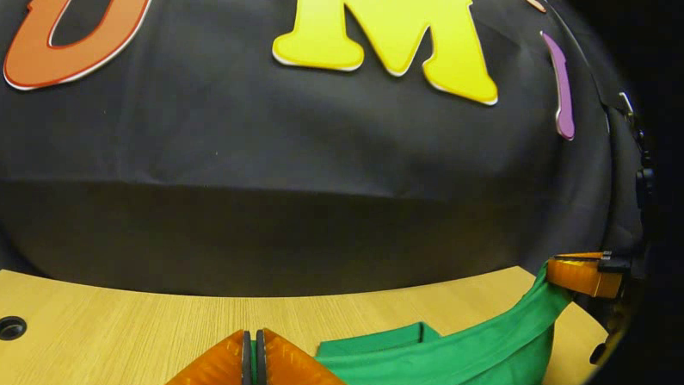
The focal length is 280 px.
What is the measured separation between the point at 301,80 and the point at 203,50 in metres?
0.116

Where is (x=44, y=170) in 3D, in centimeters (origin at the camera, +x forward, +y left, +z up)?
(17.5, 32.9, 4.4)

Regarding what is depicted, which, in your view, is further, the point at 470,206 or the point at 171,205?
the point at 470,206

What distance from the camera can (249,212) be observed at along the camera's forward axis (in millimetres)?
273

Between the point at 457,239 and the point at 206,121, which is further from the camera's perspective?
the point at 457,239

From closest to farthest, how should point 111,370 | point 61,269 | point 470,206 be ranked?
1. point 111,370
2. point 61,269
3. point 470,206

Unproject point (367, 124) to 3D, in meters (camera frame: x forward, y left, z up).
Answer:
(0.302, -0.032, 0.085)

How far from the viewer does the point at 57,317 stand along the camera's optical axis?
14.5 centimetres

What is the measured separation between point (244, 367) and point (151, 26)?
0.379m

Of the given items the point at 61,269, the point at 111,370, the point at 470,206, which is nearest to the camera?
the point at 111,370

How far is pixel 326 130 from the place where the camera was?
288 millimetres

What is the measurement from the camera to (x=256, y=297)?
12.30 inches

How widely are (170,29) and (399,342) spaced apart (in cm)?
48.6

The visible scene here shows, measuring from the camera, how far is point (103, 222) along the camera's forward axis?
0.715 feet

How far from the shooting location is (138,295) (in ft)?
0.806

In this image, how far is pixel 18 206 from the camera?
0.525 ft

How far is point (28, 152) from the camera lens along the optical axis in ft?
0.528

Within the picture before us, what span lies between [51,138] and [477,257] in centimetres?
67.6

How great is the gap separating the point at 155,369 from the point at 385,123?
36.8 centimetres

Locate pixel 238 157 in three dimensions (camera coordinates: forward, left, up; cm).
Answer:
(26.0, 10.1, 4.2)

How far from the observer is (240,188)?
0.860ft

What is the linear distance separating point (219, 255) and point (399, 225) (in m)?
0.222

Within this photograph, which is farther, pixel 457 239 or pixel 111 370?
pixel 457 239
